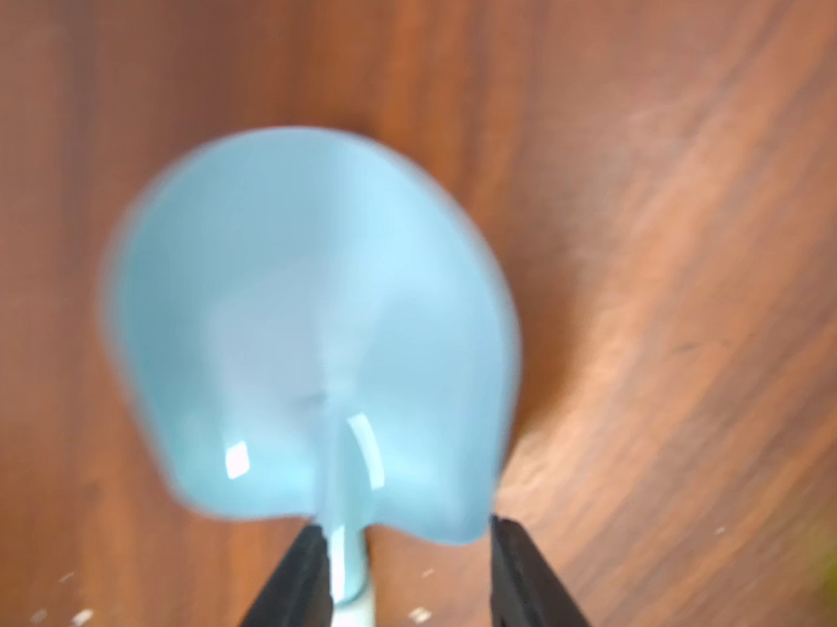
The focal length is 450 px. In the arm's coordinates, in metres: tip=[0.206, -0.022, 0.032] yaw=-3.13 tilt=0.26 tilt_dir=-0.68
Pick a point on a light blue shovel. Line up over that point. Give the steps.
Light blue shovel: pixel (313, 316)
Going straight down, the gripper lands at: (417, 477)
Gap right in the picture ≈ -0.026 m
Gap up in the picture ≈ 0.039 m
Picture right, in the arm's axes = (cos(yaw), sin(yaw)) = (cos(-3.13), sin(-3.13)) = (-1.000, -0.012)
Picture up, in the arm's axes = (-sin(yaw), cos(yaw)) = (0.012, -1.000)
Move = gap right × picture right + gap up × picture up = -0.026 × (-1.000, -0.012) + 0.039 × (0.012, -1.000) = (0.026, -0.039) m
Goal = tip + move = (0.206, -0.022) + (0.026, -0.039) = (0.232, -0.061) m
Length of the move = √(0.026² + (-0.039)²) = 0.047 m
Already lined up (within 0.02 m)? 0.047 ≥ 0.02, so no
